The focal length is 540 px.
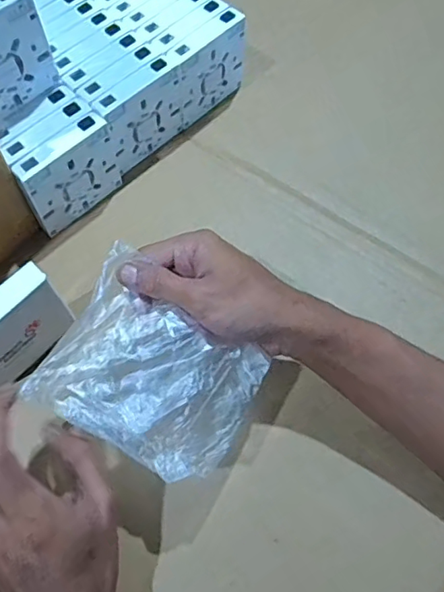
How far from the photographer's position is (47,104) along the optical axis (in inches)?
16.99

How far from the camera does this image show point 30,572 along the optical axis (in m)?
0.298

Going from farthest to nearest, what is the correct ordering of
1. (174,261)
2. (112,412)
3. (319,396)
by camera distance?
1. (319,396)
2. (174,261)
3. (112,412)

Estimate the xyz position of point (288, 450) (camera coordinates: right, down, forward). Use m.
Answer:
(0.048, 0.112, 0.408)

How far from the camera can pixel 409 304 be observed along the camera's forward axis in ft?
1.520

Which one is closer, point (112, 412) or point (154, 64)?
point (112, 412)

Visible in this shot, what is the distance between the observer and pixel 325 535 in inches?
15.18

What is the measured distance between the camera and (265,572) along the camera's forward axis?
0.377 m

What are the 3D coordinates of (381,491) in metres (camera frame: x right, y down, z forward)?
(0.110, 0.135, 0.397)

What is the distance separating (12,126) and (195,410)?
0.275 metres

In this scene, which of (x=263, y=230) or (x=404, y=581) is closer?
(x=404, y=581)

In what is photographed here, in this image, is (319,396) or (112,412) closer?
(112,412)

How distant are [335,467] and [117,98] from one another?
337mm

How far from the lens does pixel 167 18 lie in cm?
47.5

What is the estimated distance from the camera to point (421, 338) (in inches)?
18.04

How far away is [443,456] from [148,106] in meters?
0.356

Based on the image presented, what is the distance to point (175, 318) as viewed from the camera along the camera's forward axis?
14.21 inches

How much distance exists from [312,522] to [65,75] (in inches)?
15.87

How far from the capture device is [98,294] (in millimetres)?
363

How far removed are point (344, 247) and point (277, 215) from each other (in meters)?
0.067

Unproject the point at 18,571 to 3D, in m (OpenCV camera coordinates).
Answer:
(-0.111, 0.149, 0.298)

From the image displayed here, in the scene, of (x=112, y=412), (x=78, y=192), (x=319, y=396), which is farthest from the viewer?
(x=78, y=192)

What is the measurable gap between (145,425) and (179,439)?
24 millimetres
